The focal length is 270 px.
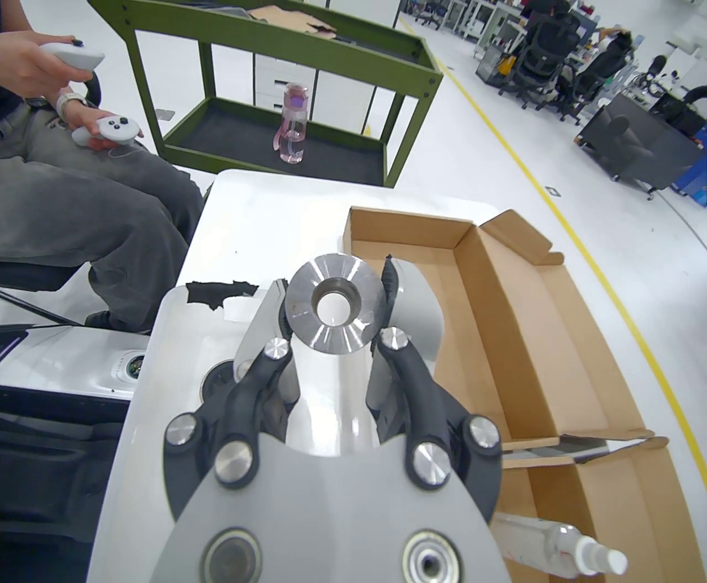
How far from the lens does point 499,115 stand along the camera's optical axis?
2757mm

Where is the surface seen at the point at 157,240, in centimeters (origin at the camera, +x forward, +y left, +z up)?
(48.1, 34.8, 7.2)

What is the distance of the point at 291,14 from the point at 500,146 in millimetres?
2280

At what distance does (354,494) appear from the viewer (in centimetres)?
5.2

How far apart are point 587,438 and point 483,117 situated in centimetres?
319.7

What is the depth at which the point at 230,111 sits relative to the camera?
0.93 m

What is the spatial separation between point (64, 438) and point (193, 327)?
0.49 metres

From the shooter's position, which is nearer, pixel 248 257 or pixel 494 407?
pixel 494 407

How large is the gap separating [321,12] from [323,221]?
0.67 meters

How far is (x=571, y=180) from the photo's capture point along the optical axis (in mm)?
2248

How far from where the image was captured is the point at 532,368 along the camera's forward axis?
0.30 m

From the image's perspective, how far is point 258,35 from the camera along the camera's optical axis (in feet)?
1.60

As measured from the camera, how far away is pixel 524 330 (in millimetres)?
335

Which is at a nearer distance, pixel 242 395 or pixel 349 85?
pixel 242 395

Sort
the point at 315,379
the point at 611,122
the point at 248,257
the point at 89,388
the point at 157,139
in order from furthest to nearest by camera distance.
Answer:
1. the point at 611,122
2. the point at 157,139
3. the point at 89,388
4. the point at 248,257
5. the point at 315,379

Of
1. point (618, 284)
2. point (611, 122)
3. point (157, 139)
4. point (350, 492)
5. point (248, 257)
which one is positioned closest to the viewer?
point (350, 492)

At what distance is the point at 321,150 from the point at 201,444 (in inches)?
38.39

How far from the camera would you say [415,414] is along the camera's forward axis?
0.07 metres

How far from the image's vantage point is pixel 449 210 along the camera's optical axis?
54.7 cm

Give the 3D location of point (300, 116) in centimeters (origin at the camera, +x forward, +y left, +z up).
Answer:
(76.1, 13.0, 47.9)

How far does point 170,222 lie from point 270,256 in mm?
252

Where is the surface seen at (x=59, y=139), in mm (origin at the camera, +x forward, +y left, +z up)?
(458, 545, 268)

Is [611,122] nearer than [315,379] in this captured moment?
No
